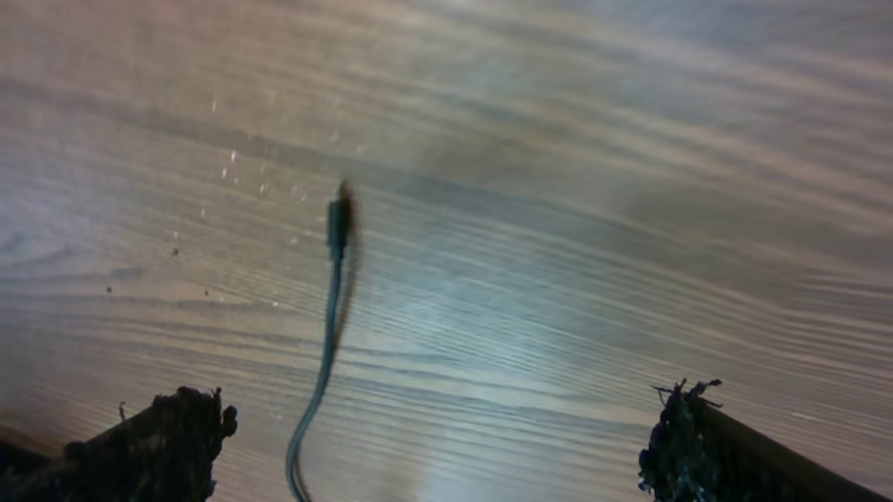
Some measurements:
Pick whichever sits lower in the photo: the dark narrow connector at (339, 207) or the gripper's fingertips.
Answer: The gripper's fingertips.
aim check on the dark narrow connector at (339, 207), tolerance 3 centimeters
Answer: Nope.
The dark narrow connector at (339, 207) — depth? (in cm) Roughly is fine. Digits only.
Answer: 21
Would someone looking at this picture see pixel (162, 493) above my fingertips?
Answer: Nope.
